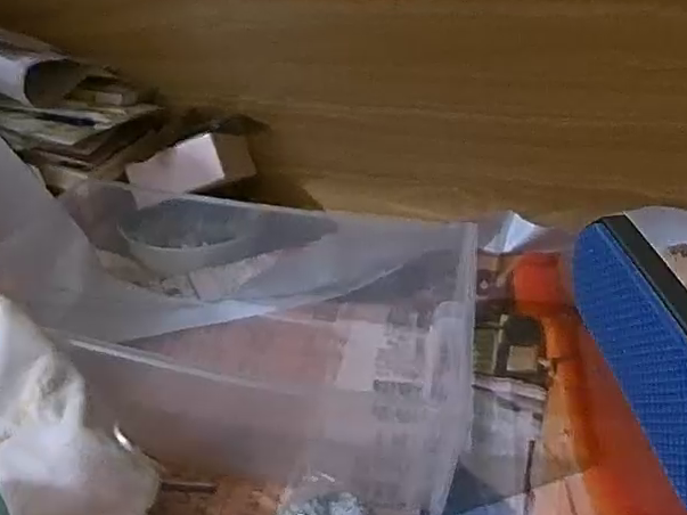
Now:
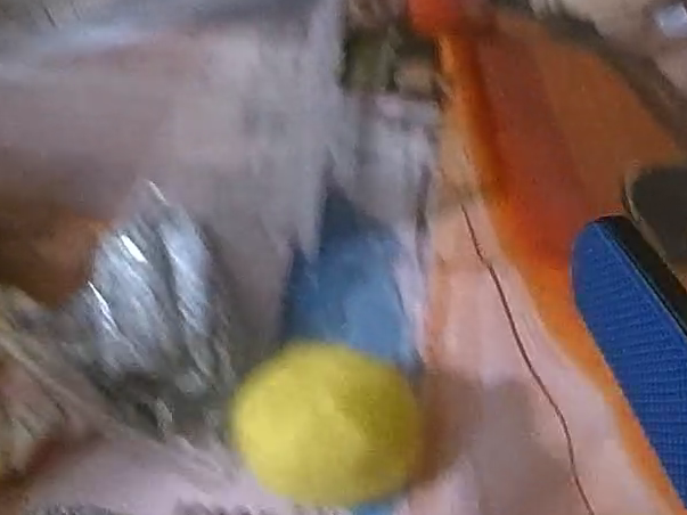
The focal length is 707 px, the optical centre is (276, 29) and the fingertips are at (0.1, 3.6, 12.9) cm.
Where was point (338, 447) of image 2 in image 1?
out of view
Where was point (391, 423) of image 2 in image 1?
out of view
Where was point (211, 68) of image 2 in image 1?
[345, 350]
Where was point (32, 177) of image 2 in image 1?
[195, 442]
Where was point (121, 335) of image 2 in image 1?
out of view
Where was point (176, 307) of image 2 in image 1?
out of view
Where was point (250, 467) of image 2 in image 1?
out of view
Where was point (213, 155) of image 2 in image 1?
[351, 430]
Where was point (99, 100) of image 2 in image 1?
[250, 376]
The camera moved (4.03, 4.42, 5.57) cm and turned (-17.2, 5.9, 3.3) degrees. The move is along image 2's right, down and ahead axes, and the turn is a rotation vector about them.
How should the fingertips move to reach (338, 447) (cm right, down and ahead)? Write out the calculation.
Match in image 1: out of view, so can't triangulate
Estimated depth: about 15.2 cm
Right of the camera: about 1.5 cm
Down from the camera: about 10.3 cm
Offset = (right, down, depth) - fingertips = (1.5, 10.3, 15.2) - (0.1, 3.6, 12.9) = (1.4, 6.7, 2.3) cm
Between the fingers? no
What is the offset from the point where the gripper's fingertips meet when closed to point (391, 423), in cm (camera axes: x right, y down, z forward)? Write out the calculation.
Match in image 1: out of view, so can't triangulate
Estimated depth: about 15.8 cm
Right of the camera: about 2.9 cm
Down from the camera: about 10.0 cm
Offset = (right, down, depth) - fingertips = (2.9, 10.0, 15.8) - (0.1, 3.6, 12.9) = (2.8, 6.4, 2.9) cm
Between the fingers? no
